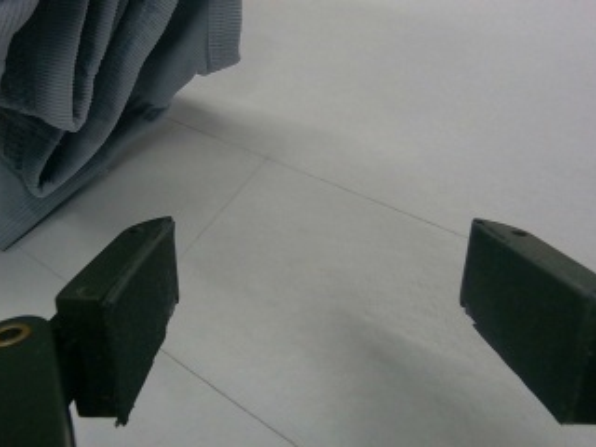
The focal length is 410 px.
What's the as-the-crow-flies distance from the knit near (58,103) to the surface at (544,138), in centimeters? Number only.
19.7
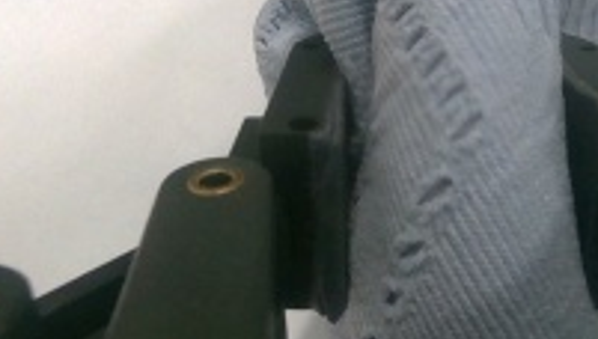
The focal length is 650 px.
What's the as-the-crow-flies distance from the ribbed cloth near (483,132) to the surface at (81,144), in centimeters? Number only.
19.9
